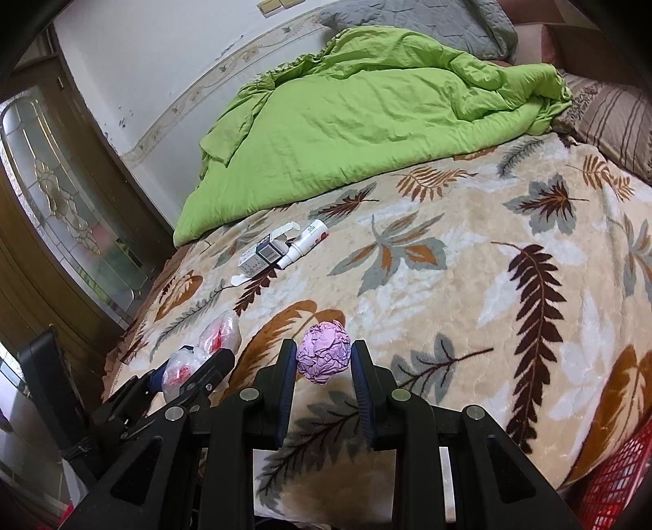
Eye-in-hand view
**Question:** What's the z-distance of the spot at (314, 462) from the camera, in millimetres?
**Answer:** 166 mm.

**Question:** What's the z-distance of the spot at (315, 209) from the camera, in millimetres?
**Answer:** 518 mm.

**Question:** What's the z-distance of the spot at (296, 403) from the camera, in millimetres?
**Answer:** 209 mm.

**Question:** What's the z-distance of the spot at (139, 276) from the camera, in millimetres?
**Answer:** 921 mm.

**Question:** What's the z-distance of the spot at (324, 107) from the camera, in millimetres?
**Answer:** 547 mm.

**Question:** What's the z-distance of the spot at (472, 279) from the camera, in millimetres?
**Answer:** 217 mm.

